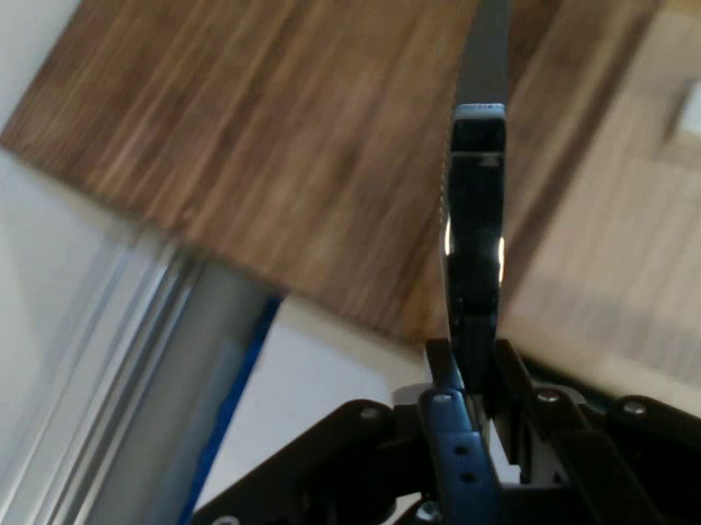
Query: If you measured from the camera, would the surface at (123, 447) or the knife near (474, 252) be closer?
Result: knife near (474, 252)
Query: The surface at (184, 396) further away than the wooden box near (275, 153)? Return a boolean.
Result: true
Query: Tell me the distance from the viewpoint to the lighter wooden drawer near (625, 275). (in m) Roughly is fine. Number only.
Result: 0.46
